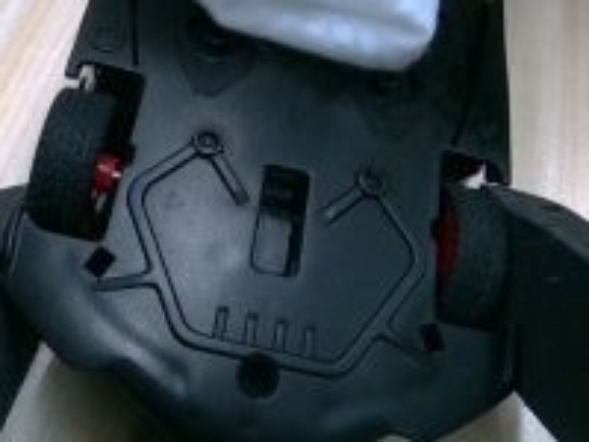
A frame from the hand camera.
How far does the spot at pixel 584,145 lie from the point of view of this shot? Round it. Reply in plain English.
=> Relative to the camera, the spot at pixel 584,145 sits at a depth of 13 cm.
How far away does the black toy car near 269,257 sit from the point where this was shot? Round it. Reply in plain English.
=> The scene depth at the black toy car near 269,257 is 8 cm.
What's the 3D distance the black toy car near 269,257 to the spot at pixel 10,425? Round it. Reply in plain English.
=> A straight line from the black toy car near 269,257 to the spot at pixel 10,425 would be 6 cm long.
